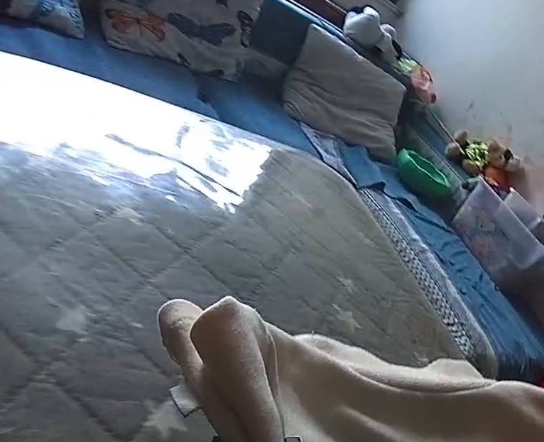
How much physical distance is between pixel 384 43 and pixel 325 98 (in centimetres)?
50.5

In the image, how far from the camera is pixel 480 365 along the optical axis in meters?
1.441

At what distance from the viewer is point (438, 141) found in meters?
2.481

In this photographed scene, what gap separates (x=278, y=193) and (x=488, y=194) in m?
1.759

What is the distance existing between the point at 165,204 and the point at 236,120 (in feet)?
4.440

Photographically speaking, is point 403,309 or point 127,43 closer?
point 403,309

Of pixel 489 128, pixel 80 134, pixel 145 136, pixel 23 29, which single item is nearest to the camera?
pixel 80 134

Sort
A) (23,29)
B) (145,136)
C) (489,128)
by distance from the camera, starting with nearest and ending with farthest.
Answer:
(145,136)
(23,29)
(489,128)

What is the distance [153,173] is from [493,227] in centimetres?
186.6

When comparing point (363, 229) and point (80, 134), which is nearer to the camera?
point (80, 134)

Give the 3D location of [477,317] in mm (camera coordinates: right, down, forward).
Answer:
(658, 286, 1578)

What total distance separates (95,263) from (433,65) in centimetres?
290.2

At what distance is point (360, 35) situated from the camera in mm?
2421

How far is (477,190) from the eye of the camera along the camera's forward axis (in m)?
2.112

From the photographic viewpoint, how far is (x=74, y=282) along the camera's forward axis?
11.09 inches

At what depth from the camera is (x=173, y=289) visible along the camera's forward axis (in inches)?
12.93

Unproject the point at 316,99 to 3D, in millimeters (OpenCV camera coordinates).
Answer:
(188, -524, 2215)

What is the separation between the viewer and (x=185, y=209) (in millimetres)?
413

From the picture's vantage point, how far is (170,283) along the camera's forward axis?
332 millimetres

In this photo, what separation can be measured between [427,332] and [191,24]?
166.1 cm

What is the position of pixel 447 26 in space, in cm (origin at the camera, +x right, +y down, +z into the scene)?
(100.5, -116.6, 282.9)

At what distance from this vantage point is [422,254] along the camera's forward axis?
1700 mm

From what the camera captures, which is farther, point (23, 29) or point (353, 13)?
point (353, 13)
